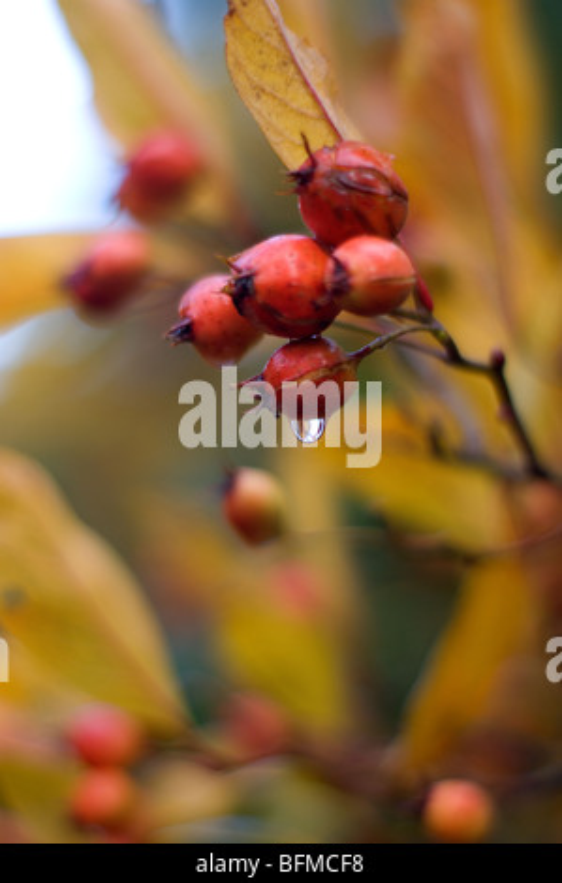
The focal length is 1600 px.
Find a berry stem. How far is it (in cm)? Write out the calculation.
Position in the image: (470, 367)
Opposite edges: (393, 312), (561, 478)
Size in the image = √((561 − 393)² + (478 − 312)²) = 236 px
Actual size ≈ 2.1 cm
Distance = focal length × actual size ÷ size in the image = 1600 × 2.1 ÷ 236 = 14.2 cm
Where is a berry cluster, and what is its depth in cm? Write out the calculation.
Position in the image: (309, 271)
Opposite edges: (226, 363), (397, 175)
Size in the image = √((397 − 226)² + (363 − 175)²) = 254 px
Actual size ≈ 2.0 cm
Distance = focal length × actual size ÷ size in the image = 1600 × 2.0 ÷ 254 = 12.6 cm
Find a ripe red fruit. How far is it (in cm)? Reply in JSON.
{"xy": [350, 192], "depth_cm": 12.7}
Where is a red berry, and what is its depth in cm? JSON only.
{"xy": [284, 286], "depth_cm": 12.5}
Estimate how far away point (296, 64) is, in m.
0.134
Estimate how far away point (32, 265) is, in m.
0.193
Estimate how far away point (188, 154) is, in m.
0.198
